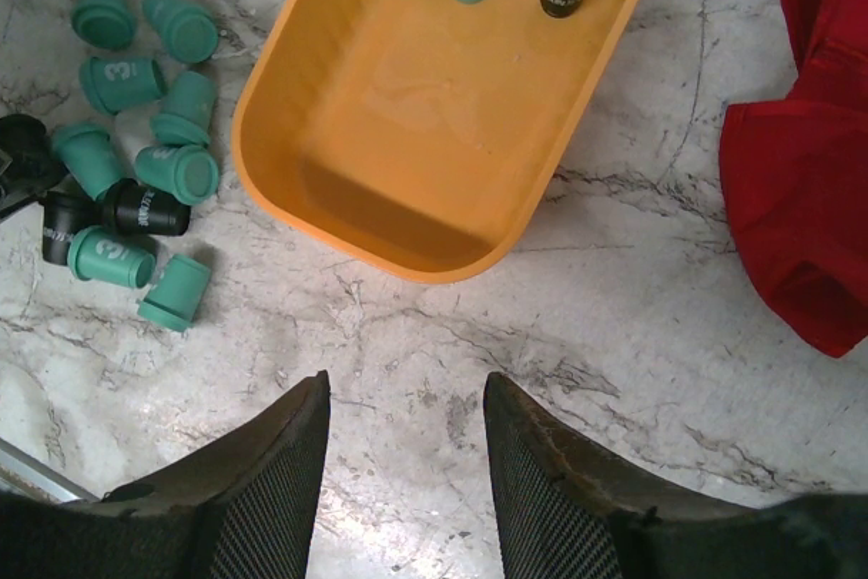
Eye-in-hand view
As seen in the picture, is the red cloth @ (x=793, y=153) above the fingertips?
Yep
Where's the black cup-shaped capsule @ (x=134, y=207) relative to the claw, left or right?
Left
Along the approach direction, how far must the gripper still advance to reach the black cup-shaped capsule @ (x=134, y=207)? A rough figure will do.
19 centimeters
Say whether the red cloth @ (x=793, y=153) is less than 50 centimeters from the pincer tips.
Yep
